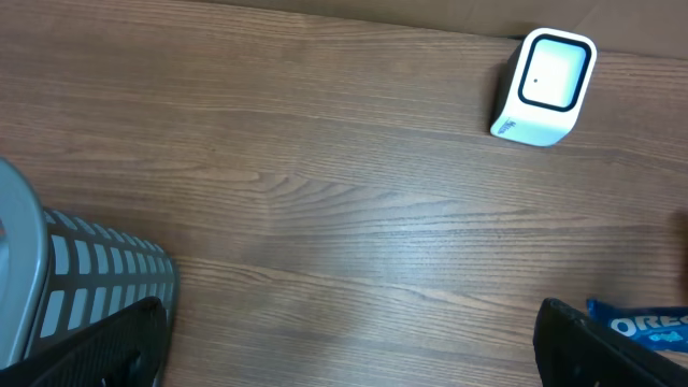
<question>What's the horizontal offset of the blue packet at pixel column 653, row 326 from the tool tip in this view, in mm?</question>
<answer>316 right</answer>
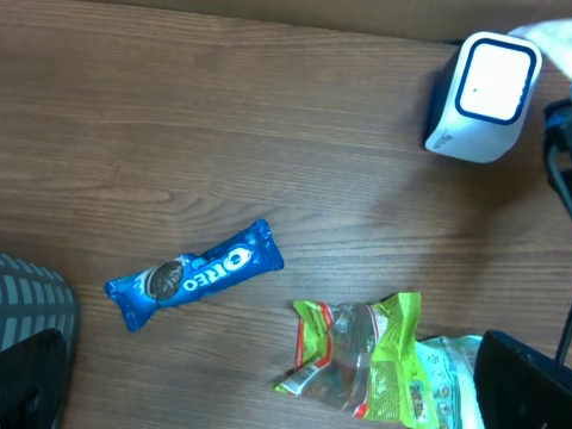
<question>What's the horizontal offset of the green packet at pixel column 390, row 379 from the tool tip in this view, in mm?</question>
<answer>131 right</answer>
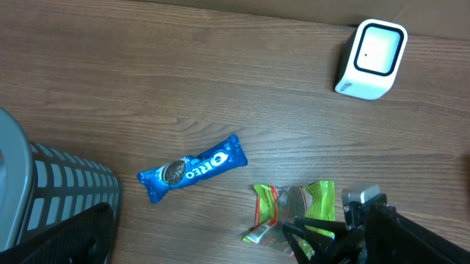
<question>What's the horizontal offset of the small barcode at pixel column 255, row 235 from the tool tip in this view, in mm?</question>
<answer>31 right</answer>
